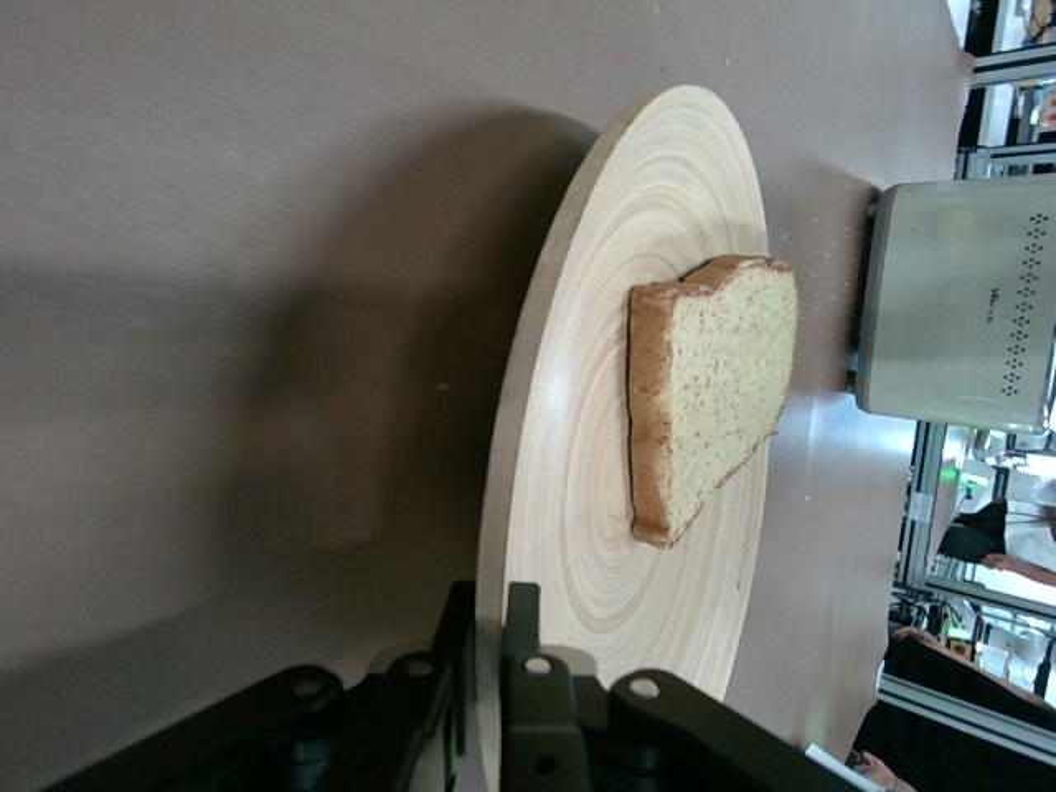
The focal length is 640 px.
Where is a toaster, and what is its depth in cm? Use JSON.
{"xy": [957, 306], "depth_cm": 61.3}
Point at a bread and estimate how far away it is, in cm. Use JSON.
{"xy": [711, 396], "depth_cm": 26.9}
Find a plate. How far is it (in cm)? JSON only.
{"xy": [579, 495], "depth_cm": 23.0}
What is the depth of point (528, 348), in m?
0.149
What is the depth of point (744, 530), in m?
0.357
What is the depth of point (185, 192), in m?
0.138
